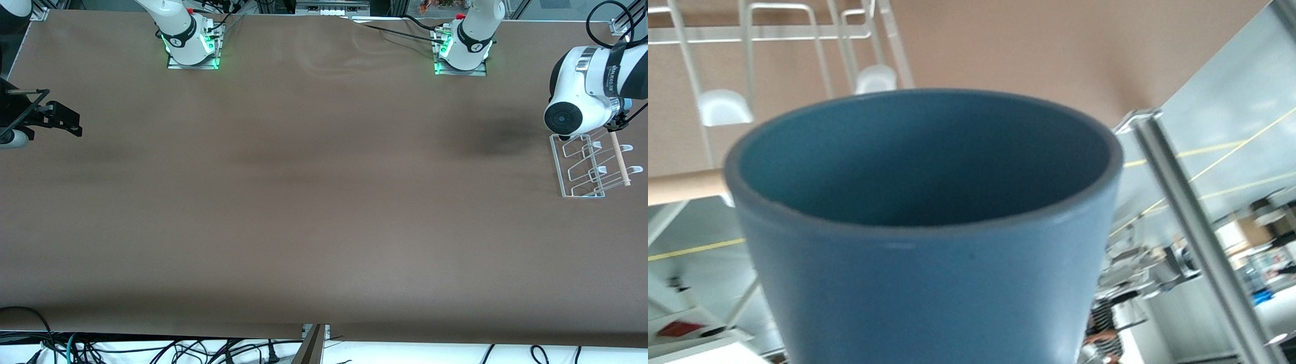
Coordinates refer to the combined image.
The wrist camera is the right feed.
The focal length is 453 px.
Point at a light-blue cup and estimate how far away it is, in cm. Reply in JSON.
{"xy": [927, 265], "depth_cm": 6.7}
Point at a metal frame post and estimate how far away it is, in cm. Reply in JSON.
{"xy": [1206, 253], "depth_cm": 76.0}
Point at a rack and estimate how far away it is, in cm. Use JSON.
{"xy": [775, 21], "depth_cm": 35.9}
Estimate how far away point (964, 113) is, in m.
0.121
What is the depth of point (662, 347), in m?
1.641
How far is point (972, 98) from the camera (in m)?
0.119
